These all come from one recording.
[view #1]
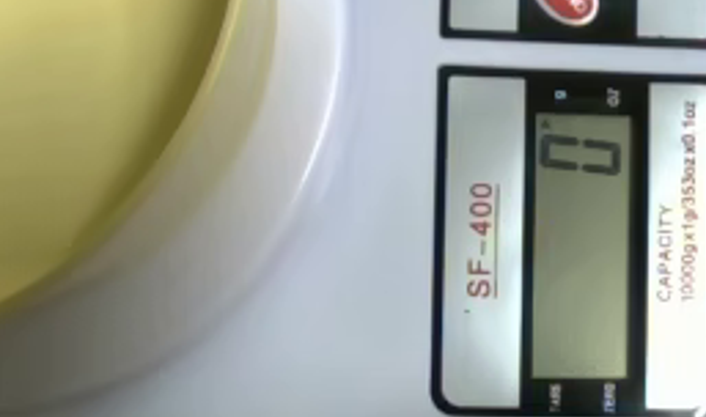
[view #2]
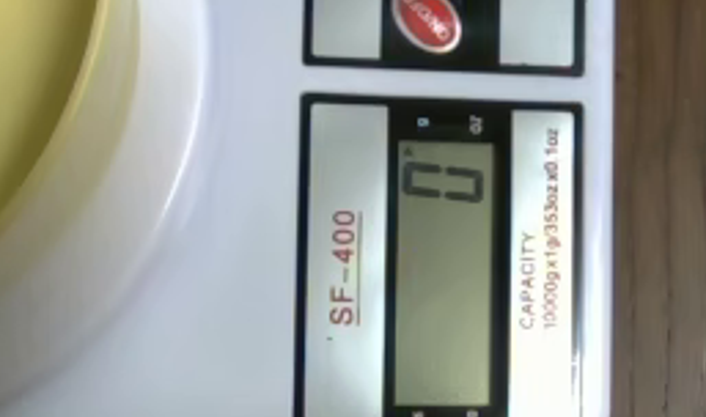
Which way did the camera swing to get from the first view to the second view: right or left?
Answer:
right
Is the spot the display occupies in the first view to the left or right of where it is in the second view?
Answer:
right
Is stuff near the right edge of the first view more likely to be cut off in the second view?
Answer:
no
